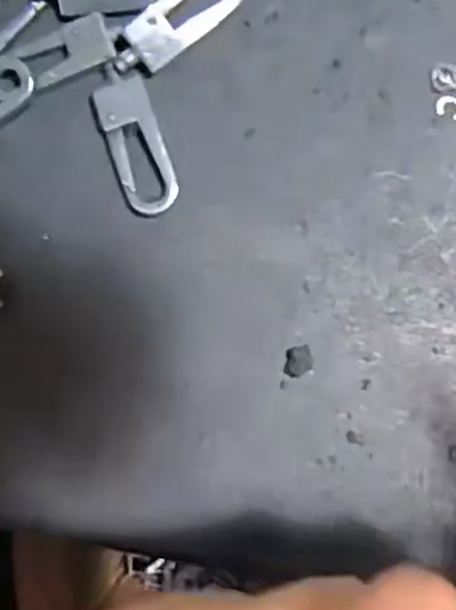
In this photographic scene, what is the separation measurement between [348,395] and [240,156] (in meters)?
0.072

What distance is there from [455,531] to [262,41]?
0.143 metres

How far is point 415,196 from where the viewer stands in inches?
8.05

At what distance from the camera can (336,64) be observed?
0.206 m

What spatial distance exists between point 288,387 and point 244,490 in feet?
0.099

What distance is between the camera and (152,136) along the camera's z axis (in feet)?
0.669

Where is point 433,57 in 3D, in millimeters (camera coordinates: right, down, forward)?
(58, -69, 204)

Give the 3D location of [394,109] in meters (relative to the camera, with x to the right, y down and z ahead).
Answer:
(0.047, -0.055, 0.205)

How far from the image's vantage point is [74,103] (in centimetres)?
20.8

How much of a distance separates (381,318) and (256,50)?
8.3 centimetres

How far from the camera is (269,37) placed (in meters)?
0.207

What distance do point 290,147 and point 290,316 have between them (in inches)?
1.87

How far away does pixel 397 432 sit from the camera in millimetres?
201

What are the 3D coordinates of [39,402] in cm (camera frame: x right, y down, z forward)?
(-5.3, 2.7, 21.0)

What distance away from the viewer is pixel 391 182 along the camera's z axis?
0.205 metres

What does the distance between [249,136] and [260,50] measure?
0.025 meters

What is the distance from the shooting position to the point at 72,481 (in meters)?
0.207

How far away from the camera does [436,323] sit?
0.663ft
